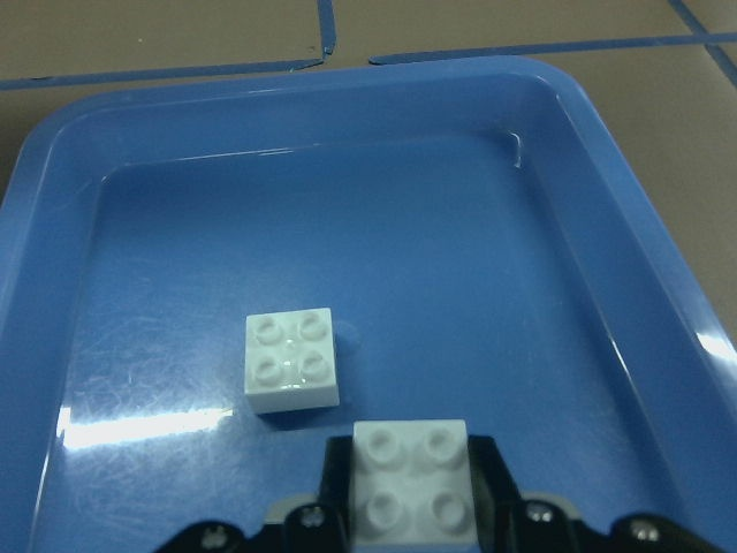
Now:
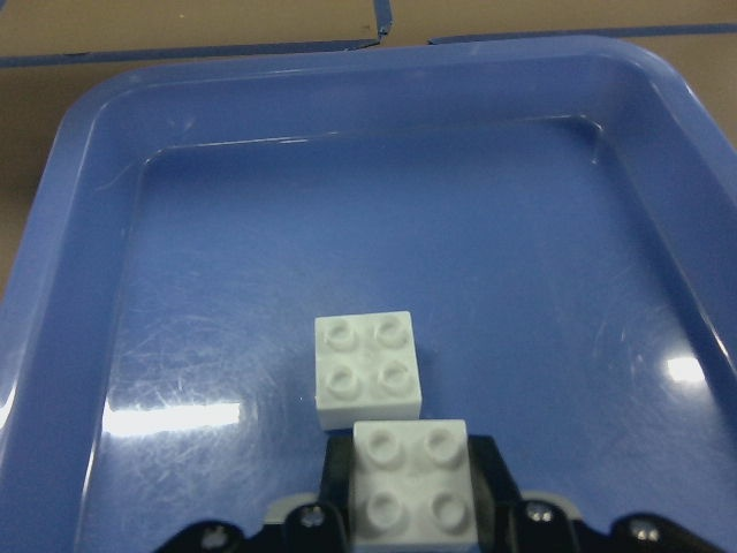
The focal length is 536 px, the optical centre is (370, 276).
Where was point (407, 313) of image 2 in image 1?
[327, 310]
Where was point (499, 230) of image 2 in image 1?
[421, 234]
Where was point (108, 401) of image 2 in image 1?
[65, 396]
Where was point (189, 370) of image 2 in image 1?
[138, 365]
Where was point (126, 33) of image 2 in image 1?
[88, 58]
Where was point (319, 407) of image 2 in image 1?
[247, 392]
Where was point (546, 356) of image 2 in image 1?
[455, 344]
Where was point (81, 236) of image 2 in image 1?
[39, 249]
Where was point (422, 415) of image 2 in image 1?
[341, 399]
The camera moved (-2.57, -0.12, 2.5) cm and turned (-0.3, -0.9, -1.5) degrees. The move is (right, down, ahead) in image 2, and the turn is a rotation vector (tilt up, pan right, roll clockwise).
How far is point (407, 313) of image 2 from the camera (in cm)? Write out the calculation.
Same point in image 1: (327, 310)
Lens distortion: small
With the camera's turn undone = (327, 310) rotated by (0.3, 0.9, 1.5) degrees = (335, 306)
Disparity in x = 335 - 407 = -72 px
Pixels from centre = 335 - 370 = -35 px
Depth = (focal length * move right - pixels from centre * move ahead) / disparity = (536 * (-2.57) - (-35) * 2.5) / (-72) = (-1377.52 - (-87.5)) / (-72) = -1290.02 / (-72) = 17.9 cm
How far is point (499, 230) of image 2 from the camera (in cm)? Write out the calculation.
Same point in image 1: (421, 234)
Lens distortion: small
With the camera's turn undone = (421, 234) rotated by (0.3, 0.9, 1.5) degrees = (431, 233)
Disparity in x = 431 - 499 = -68 px
Pixels from centre = 431 - 370 = 61 px
Depth = (focal length * move right - pixels from centre * move ahead) / disparity = (536 * (-2.57) - 61 * 2.5) / (-68) = (-1377.52 - 152.5) / (-68) = -1530.02 / (-68) = 22.5 cm
